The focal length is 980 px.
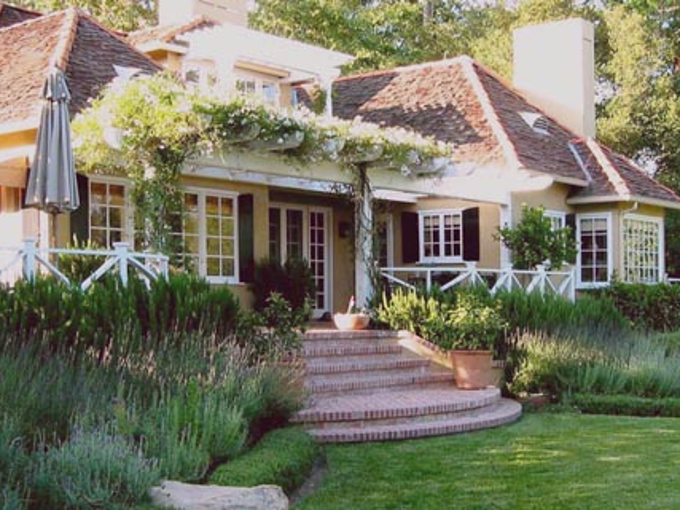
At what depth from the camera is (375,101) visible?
2280 centimetres

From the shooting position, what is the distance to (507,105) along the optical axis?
72.6 ft

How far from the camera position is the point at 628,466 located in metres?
8.71

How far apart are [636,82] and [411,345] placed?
1544 cm

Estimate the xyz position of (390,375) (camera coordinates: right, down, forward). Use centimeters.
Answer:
(68, 160, 1300)

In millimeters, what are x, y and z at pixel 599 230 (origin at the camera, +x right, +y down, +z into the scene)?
(5685, -541, 21332)

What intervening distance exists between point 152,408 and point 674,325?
15.3 meters

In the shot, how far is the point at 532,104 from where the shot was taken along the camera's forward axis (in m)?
23.8

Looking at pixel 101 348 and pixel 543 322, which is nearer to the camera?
pixel 101 348

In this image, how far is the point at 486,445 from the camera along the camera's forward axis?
9.97m

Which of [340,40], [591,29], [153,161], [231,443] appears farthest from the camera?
[340,40]

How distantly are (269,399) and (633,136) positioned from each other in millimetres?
19913

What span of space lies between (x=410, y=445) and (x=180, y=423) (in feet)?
10.2

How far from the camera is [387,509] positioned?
7.17 m

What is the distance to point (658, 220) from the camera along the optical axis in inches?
901

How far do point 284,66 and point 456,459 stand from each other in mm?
10578

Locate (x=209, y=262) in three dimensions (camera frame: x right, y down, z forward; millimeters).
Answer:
(-2182, 120, 16451)

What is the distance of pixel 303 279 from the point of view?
16943 mm

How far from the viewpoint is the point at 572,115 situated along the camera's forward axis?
76.7ft

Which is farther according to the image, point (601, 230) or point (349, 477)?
point (601, 230)

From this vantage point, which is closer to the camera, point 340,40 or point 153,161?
point 153,161

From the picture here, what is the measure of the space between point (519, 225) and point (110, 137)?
29.2 ft

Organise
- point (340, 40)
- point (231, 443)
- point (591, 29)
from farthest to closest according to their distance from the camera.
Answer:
point (340, 40), point (591, 29), point (231, 443)
